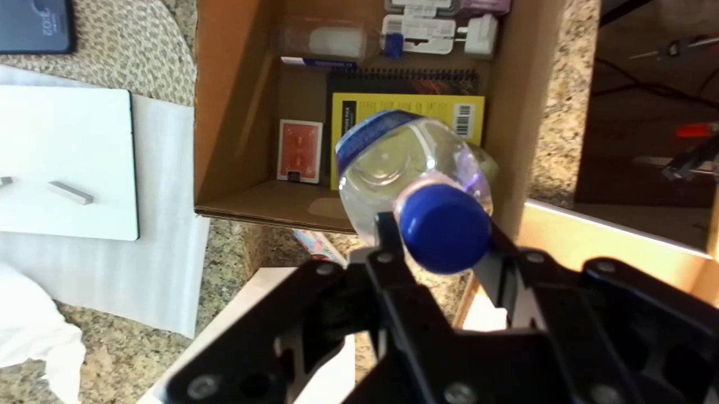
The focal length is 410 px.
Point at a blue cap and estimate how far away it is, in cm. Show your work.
Location: (445, 224)
Edge pixels: (414, 189), (472, 265)
Size in pixels = sqrt((472 - 414)**2 + (265 - 189)**2) = 96 px
Actual size ~ 3.6 cm
Distance from the camera = focal length * actual size / size in pixels = 410 * 3.6 / 96 = 15.4 cm
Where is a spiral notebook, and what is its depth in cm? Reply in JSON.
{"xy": [404, 83], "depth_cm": 59.4}
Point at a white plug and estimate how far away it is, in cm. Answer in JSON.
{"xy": [480, 35], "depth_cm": 52.8}
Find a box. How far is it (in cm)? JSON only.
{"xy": [230, 101], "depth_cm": 46.0}
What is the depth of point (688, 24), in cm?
130.2
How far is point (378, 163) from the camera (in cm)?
20.5
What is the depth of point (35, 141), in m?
0.549
